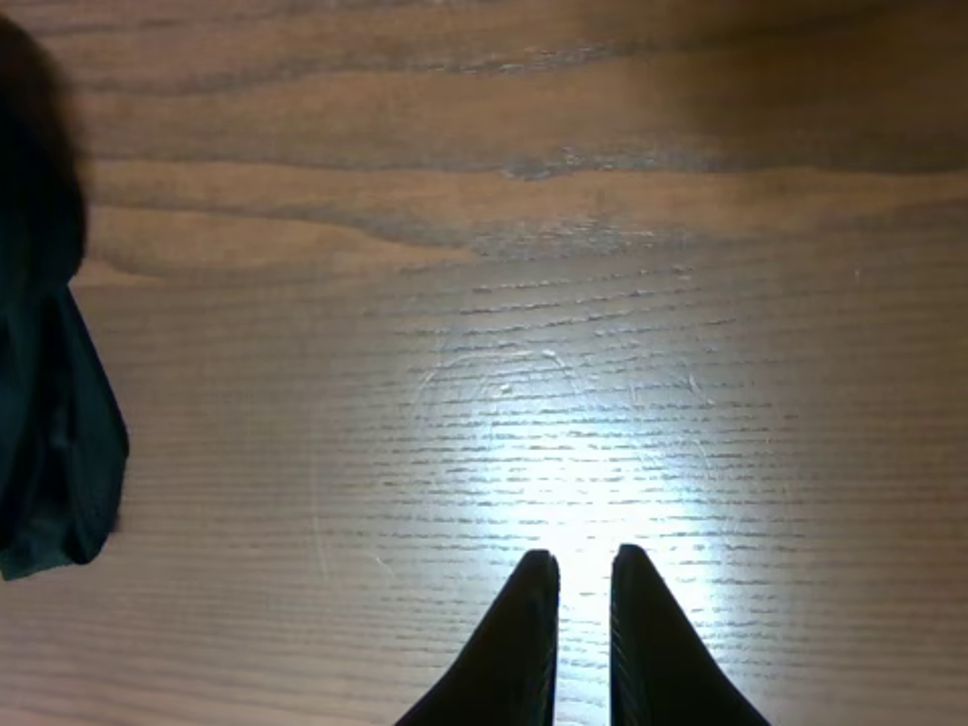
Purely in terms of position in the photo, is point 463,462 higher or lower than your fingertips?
higher
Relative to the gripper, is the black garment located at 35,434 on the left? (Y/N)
Y
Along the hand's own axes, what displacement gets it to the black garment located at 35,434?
183 mm to the left / 41 mm down / 113 mm forward
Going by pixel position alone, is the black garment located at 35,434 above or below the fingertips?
above
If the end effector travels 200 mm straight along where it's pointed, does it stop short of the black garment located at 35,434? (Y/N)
N
